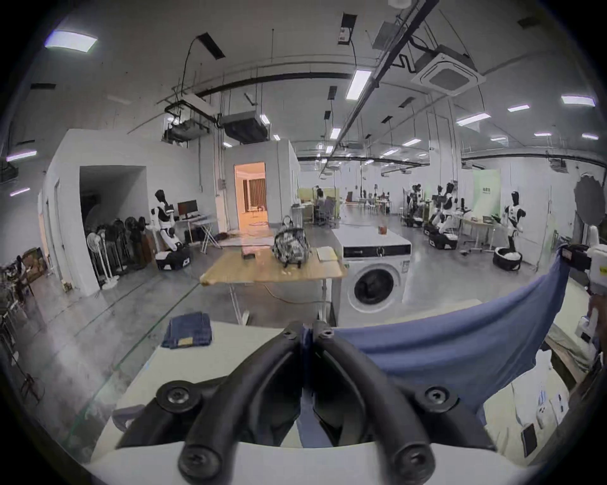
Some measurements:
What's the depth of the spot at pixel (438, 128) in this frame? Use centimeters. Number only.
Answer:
432.7
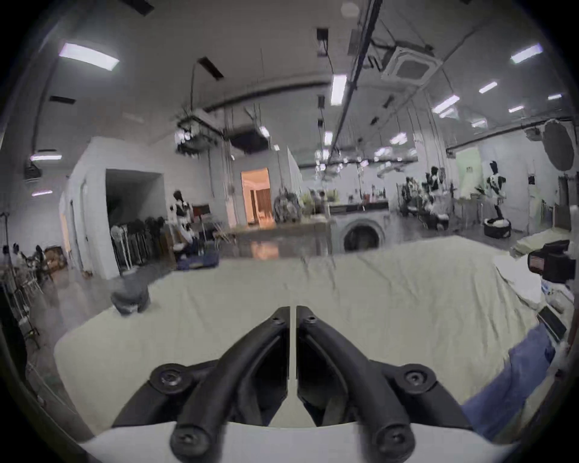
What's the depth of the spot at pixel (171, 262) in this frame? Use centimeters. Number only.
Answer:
329.4
